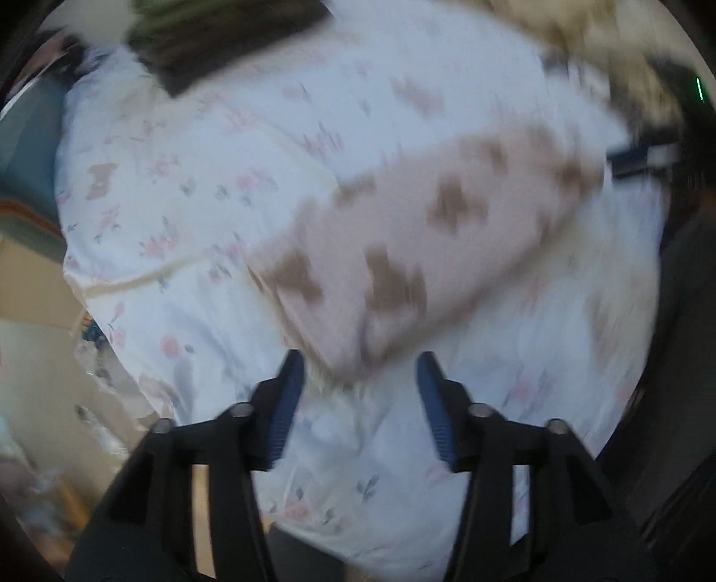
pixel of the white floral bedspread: (188, 189)
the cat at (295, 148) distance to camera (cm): cat not visible
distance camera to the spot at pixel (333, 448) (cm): 18.8
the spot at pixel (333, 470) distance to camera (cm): 18.2
